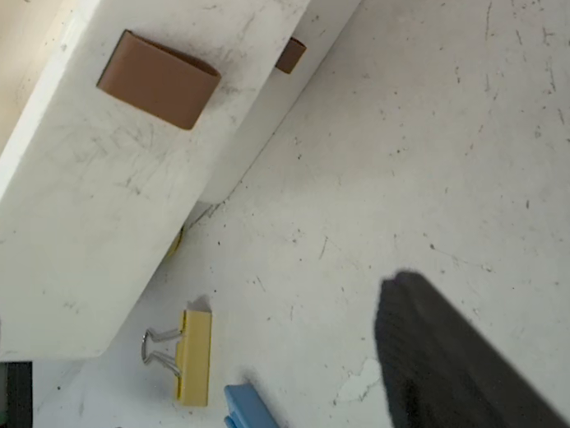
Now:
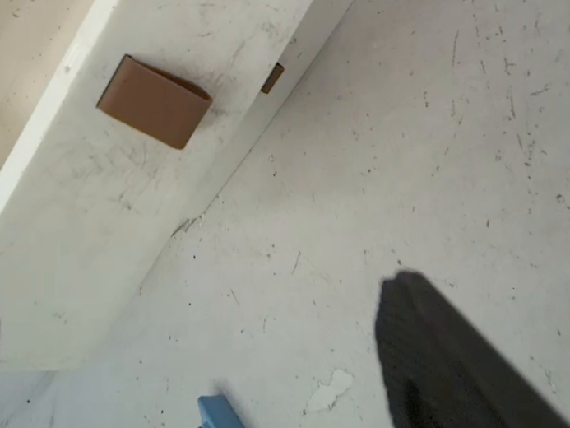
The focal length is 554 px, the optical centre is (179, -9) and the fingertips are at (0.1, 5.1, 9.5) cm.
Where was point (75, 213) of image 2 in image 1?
[80, 199]
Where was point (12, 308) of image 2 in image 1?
[15, 303]
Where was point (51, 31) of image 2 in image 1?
[60, 14]
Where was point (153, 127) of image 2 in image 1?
[157, 106]
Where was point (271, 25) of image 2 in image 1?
out of view
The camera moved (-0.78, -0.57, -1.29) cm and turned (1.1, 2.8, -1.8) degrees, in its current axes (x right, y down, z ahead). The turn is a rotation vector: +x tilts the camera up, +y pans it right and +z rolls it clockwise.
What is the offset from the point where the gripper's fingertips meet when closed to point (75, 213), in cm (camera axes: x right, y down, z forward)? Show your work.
Same point in image 1: (80, 199)
Lens distortion: small
Corrected for the turn = (80, 199) rotated by (-1.1, -2.8, 1.8) degrees = (44, 210)
Parallax in x = 44 - 75 = -31 px
Pixels from centre = 44 - 179 = -135 px
Depth = (focal length * move right - pixels from centre * move ahead) / parallax = (554 * (-0.78) - (-135) * (-1.29)) / (-31) = (-432.12 - 174.15) / (-31) = -606.27 / (-31) = 19.6 cm
Right of the camera: about -3.7 cm
Down from the camera: about 7.3 cm
From the fingertips = (right, down, depth) - fingertips = (-3.7, 7.3, 19.6) - (0.1, 5.1, 9.5) = (-3.8, 2.2, 10.1) cm
If I closed now, would that point be between the fingertips? no
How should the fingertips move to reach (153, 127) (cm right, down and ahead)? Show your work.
Same point in image 1: (157, 106)
Lens distortion: small
Corrected for the turn = (157, 106) rotated by (-1.1, -2.8, 1.8) degrees = (126, 116)
Parallax in x = 126 - 153 = -27 px
Pixels from centre = 126 - 179 = -53 px
Depth = (focal length * move right - pixels from centre * move ahead) / parallax = (554 * (-0.78) - (-53) * (-1.29)) / (-27) = (-432.12 - 68.37) / (-27) = -500.49 / (-27) = 18.5 cm
Right of the camera: about -0.9 cm
Down from the camera: about 4.2 cm
From the fingertips = (right, down, depth) - fingertips = (-0.9, 4.2, 18.5) - (0.1, 5.1, 9.5) = (-1.0, -0.9, 9.0) cm
If I closed now, would that point be between the fingertips? no
